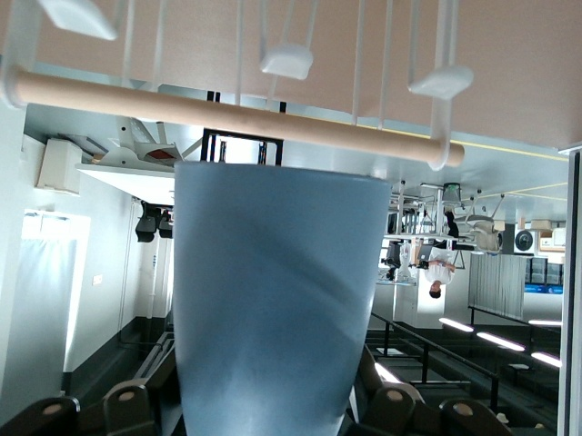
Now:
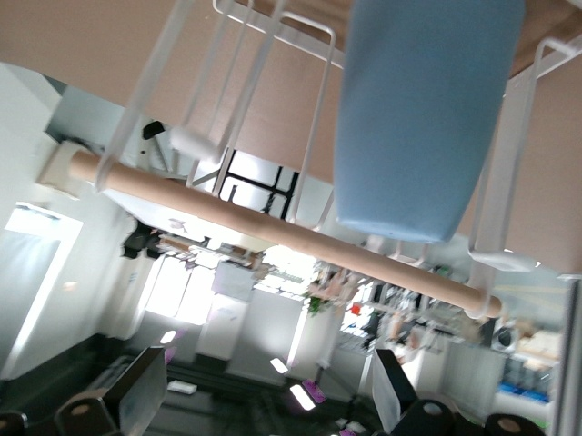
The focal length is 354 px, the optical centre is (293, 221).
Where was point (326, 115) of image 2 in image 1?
[273, 18]
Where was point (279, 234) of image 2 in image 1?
[214, 115]
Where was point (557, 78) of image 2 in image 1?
out of view
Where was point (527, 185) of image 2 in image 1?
[501, 47]
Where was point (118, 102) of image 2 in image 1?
[66, 64]
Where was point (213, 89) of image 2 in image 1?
[150, 19]
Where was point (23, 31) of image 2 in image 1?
out of view
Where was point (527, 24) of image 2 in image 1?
out of view
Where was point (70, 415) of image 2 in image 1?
on the gripper
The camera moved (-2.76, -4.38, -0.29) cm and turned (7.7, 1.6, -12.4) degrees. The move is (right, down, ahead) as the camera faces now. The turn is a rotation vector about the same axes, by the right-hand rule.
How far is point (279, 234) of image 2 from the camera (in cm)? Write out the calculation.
Same point in image 1: (214, 115)
Lens distortion: small
Corrected for the turn = (214, 115) rotated by (-7.7, -1.6, 12.4) degrees = (225, 149)
Parallax in y = 149 - 234 = -85 px
Pixels from centre = 149 - 221 = -72 px
Depth = (focal length * move down - pixels from centre * move ahead) / parallax = (354 * (-4.38) - (-72) * (-0.29)) / (-85) = (-1550.52 - 20.88) / (-85) = -1571.4 / (-85) = 18.5 cm
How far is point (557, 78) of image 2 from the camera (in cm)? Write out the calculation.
Same point in image 1: out of view, so can't triangulate
Depth ≈ 24.8 cm
